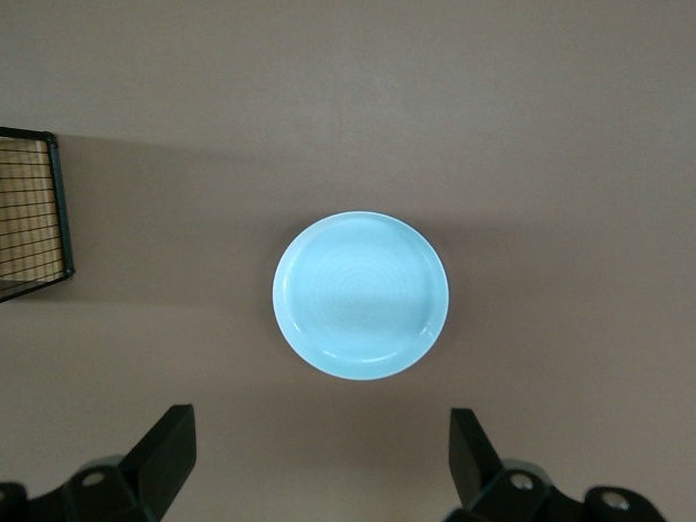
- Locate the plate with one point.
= (362, 296)
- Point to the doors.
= no doors in this image
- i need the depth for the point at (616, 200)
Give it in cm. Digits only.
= 43.0
